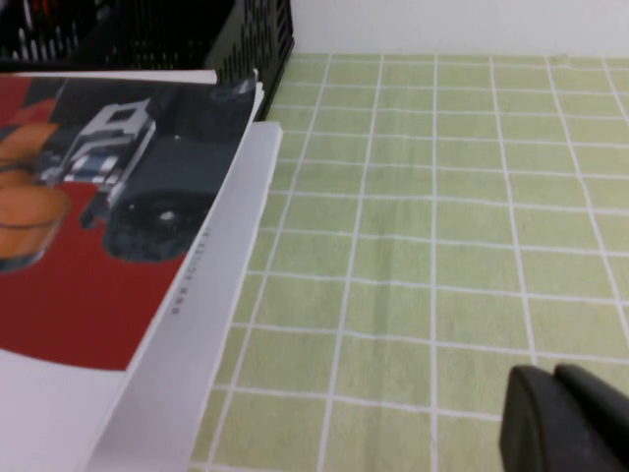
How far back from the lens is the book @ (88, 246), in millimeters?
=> I'd estimate 205 millimeters.
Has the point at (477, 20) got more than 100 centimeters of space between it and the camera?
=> No
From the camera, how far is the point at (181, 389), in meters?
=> Its depth is about 0.195 meters.
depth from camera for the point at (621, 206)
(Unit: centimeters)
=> I'd estimate 36.3 centimeters.
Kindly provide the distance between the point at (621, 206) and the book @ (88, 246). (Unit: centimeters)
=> I get 31.0 centimeters.
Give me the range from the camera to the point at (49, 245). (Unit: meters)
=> 0.207 meters.
